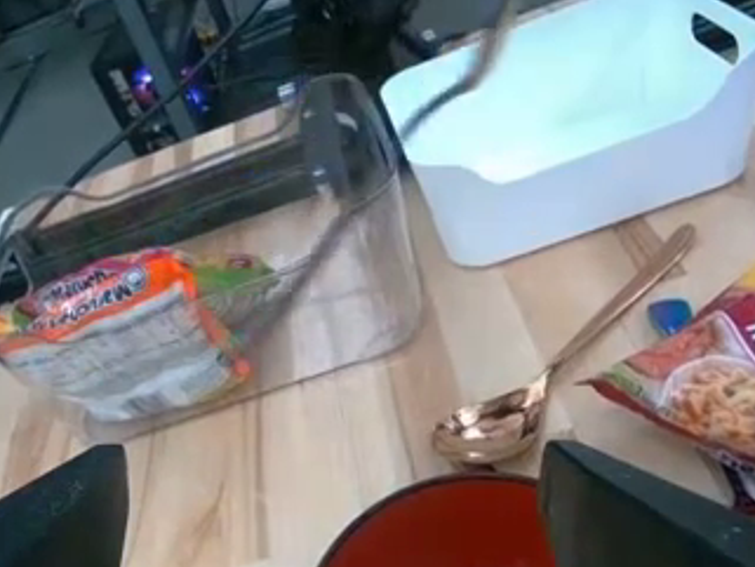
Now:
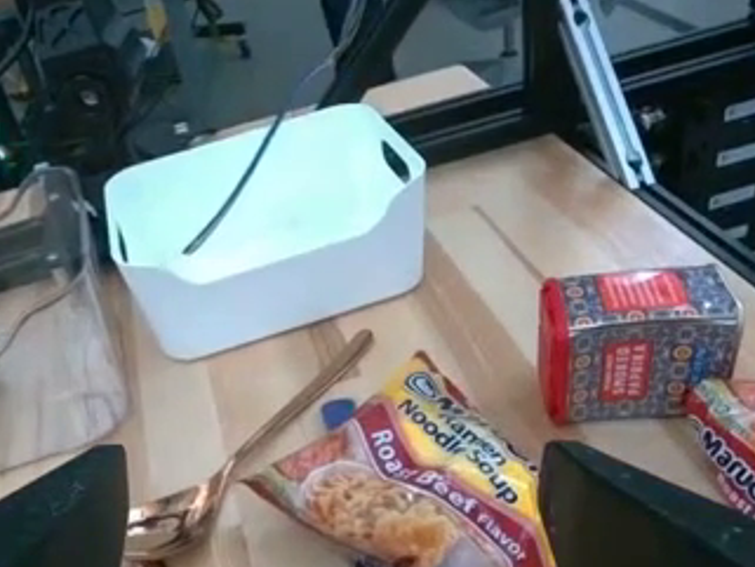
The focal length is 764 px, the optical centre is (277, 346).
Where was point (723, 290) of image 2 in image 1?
out of view
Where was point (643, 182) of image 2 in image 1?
out of view
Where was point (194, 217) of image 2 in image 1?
[467, 120]
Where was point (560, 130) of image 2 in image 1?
out of view
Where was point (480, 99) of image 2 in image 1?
out of view
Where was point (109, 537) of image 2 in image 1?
on the gripper
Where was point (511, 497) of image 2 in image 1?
out of view
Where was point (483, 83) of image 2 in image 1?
out of view
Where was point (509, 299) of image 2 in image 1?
out of view
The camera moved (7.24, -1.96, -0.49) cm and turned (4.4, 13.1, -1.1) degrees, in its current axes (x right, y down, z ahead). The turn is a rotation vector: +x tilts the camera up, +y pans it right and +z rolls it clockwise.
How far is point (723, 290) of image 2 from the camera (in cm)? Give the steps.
Same point in image 1: out of view, so can't triangulate
Depth ≈ 34.8 cm
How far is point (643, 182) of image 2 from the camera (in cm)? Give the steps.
Same point in image 1: out of view, so can't triangulate
Depth ≈ 54.3 cm
